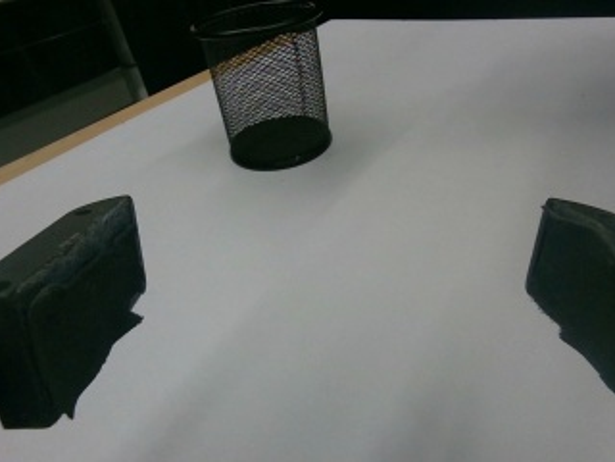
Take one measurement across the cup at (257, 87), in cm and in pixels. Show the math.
True span ≈ 7.6 cm
Endpoints: (217, 98), (322, 72)
Apparent span = √((322 − 217)² + (98 − 72)²) = 108 px
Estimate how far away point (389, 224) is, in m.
0.246
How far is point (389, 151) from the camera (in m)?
0.315
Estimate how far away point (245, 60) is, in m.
0.268
